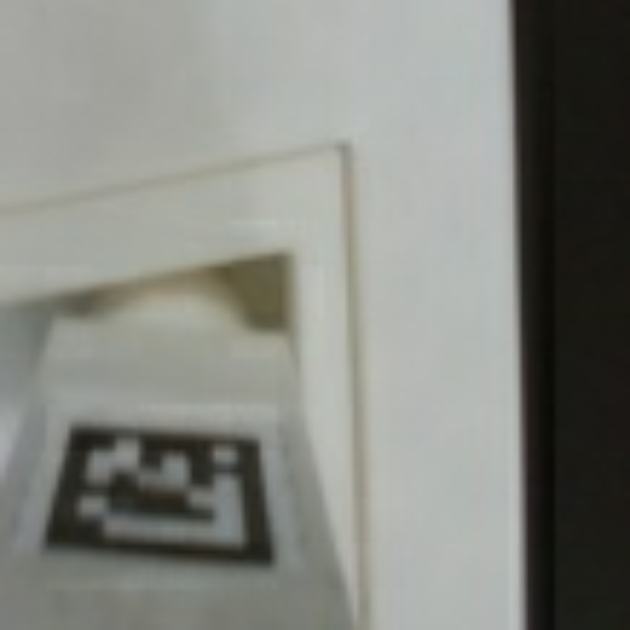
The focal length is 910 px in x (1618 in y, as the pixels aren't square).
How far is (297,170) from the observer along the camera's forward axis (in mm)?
119

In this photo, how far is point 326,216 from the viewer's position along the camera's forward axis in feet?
0.393

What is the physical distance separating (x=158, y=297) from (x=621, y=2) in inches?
3.08

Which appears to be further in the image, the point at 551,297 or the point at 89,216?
the point at 551,297

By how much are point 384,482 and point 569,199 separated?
0.047 meters

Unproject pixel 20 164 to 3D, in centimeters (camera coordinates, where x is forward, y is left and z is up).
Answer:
(11.3, 3.8, 1.1)

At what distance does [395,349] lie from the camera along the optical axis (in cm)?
12.4

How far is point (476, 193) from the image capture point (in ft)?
0.402

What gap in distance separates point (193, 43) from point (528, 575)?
0.080 meters

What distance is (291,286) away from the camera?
0.121 meters

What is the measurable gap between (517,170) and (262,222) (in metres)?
0.051

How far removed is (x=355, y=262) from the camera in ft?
0.397

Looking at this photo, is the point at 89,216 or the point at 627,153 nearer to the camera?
the point at 89,216

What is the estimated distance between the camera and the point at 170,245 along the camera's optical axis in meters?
0.117

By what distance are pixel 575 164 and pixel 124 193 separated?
0.075m

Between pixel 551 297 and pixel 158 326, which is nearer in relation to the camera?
pixel 158 326

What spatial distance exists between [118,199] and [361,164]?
0.032 metres

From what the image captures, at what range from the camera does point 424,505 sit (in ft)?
0.417

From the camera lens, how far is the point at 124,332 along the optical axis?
11.8 centimetres

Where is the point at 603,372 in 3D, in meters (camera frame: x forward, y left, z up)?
(0.157, -0.047, -0.005)

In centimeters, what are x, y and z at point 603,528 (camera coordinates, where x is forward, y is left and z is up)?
(16.1, -4.7, -2.0)
